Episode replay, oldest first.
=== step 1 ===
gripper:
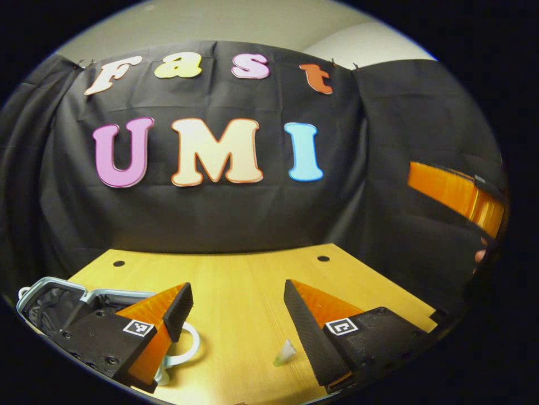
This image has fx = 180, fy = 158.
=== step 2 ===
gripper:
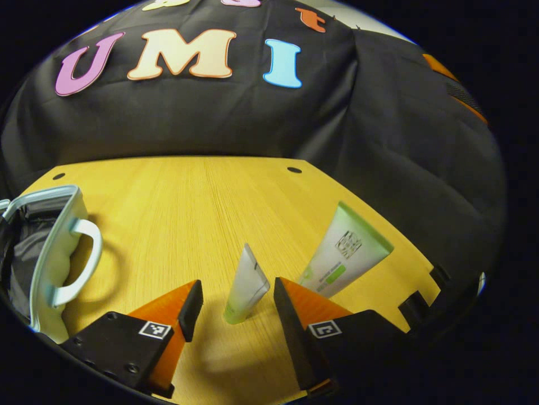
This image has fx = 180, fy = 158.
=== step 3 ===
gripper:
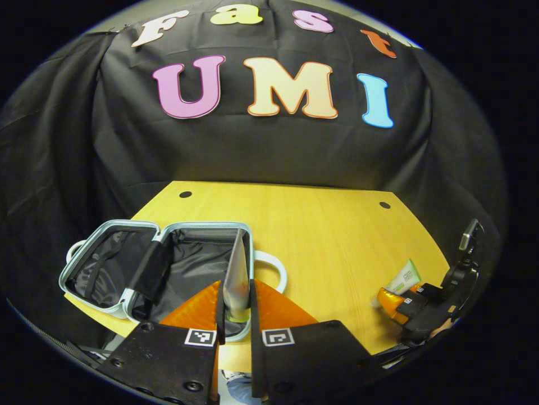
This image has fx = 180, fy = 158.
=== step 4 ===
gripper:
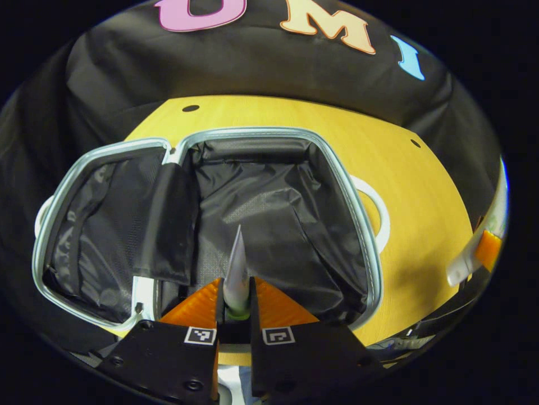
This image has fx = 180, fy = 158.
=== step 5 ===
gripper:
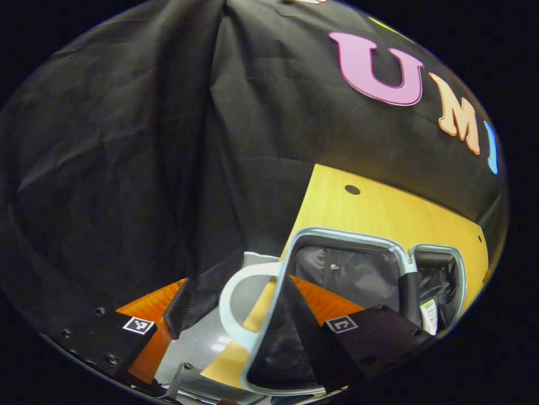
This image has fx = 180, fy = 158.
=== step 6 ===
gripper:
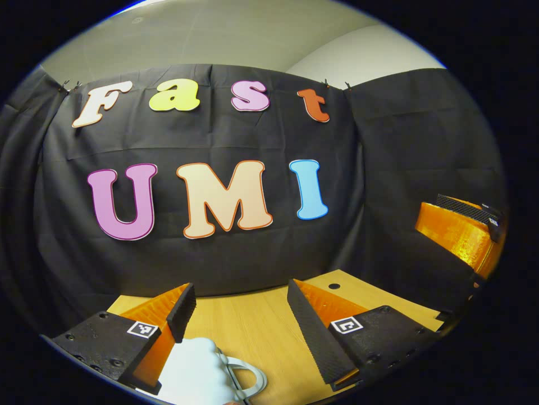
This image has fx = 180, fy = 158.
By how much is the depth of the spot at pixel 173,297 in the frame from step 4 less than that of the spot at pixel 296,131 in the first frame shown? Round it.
55 centimetres.
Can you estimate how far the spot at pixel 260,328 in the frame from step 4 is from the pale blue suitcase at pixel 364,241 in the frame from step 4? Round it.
15 centimetres.
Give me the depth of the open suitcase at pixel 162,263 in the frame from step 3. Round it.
32 centimetres.
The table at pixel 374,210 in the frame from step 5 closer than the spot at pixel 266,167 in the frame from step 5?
Yes.
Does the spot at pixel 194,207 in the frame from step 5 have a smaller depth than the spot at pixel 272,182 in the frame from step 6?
Yes.
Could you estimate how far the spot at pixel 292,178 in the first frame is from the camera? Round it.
72 centimetres.
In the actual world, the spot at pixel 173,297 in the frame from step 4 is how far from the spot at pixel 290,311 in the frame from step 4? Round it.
12 centimetres.
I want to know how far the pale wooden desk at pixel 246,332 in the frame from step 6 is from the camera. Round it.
41 centimetres.
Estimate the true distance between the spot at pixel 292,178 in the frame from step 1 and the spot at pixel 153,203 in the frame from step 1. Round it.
57 centimetres.
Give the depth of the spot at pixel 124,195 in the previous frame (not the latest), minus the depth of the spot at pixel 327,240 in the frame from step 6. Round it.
-55 centimetres.
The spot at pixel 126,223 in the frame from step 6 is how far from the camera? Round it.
49 centimetres.
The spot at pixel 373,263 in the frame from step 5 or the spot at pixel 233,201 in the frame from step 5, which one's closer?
The spot at pixel 373,263 in the frame from step 5.
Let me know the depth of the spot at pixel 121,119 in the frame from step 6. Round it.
46 centimetres.
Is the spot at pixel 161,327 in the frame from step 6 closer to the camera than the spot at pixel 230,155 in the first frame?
Yes.
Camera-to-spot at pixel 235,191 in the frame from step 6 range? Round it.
64 centimetres.
